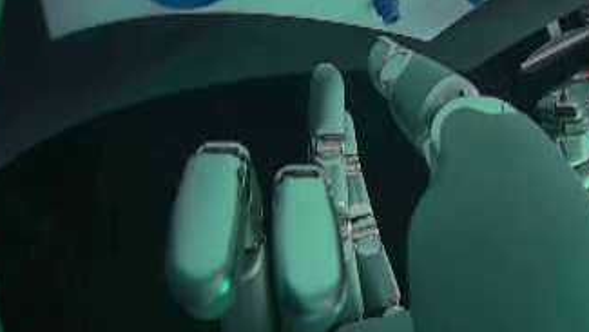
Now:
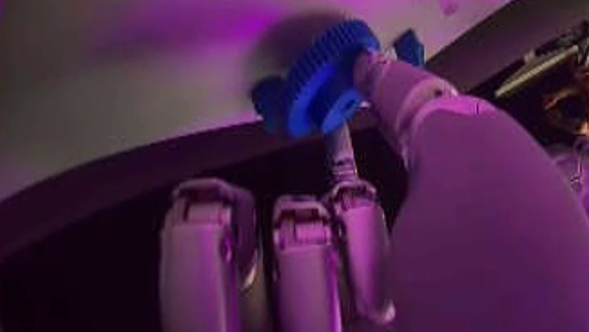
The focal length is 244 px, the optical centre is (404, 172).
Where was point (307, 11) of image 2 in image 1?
out of view
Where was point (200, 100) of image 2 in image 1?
out of view
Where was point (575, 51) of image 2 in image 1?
out of view
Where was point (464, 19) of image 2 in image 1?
out of view
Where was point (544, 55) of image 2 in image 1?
[571, 31]
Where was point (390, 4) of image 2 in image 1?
out of view
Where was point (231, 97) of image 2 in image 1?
out of view
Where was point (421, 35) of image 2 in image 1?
out of view
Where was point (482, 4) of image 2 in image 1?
out of view
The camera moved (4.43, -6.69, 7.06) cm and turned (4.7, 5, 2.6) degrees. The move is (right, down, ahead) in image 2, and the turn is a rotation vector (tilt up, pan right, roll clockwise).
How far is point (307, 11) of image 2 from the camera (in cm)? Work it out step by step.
In image 1: out of view, so can't triangulate
Depth ≈ 9.7 cm
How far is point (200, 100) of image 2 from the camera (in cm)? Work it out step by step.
In image 1: out of view, so can't triangulate
Depth ≈ 10.0 cm
